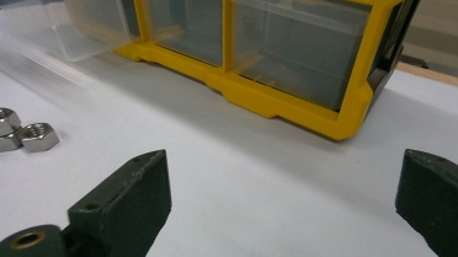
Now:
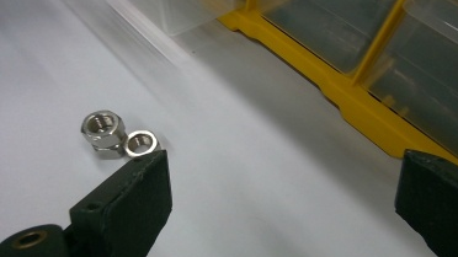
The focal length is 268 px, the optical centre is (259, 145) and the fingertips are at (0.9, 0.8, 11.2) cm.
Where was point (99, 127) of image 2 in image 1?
out of view
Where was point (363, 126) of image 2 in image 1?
[244, 101]
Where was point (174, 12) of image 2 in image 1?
[72, 44]
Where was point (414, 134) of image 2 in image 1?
[282, 96]
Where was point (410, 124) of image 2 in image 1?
[278, 90]
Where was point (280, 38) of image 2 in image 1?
[169, 55]
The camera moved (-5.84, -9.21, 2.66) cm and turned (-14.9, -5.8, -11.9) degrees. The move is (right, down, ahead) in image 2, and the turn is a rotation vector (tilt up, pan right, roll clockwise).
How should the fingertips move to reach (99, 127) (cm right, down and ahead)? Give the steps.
In image 1: out of view, so can't triangulate
Depth by eye ≈ 16.8 cm
Right of the camera = (x − centre x) × depth ÷ focal length = (99 − 259) × 16.8 ÷ 268 = -10.0 cm
Down from the camera = (y − centre y) × depth ÷ focal length = (127 − 145) × 16.8 ÷ 268 = -1.1 cm
Offset = (right, down, depth) − fingertips = (-10.0, -1.1, 16.8) − (0.9, 0.8, 11.2) = (-10.9, -1.9, 5.6) cm
Would the fingertips close on that exact spot? no
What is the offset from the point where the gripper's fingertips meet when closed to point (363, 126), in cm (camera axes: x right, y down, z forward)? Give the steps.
In image 1: (244, 101)
Lens distortion: small
With the camera's turn undone = (244, 101) rotated by (14.9, 5.8, 11.9) degrees = (289, 25)
Disparity in y = 25 − 126 = -101 px
Pixels from centre = 25 − 145 = -120 px
Depth = (focal length × move down − pixels from centre × move ahead) ÷ disparity = (268 × (-9.21) − (-120) × 2.66) ÷ (-101) = (-2468.28 − (-319.2)) ÷ (-101) = -2149.08 ÷ (-101) = 21.3 cm
Right of the camera = (x − centre x) × depth ÷ focal length = (363 − 259) × 21.3 ÷ 268 = 8.3 cm
Down from the camera = (y − centre y) × depth ÷ focal length = (126 − 145) × 21.3 ÷ 268 = -1.5 cm
Offset = (right, down, depth) − fingertips = (8.3, -1.5, 21.3) − (0.9, 0.8, 11.2) = (7.4, -2.3, 10.1) cm
Would the fingertips close on that exact spot? no
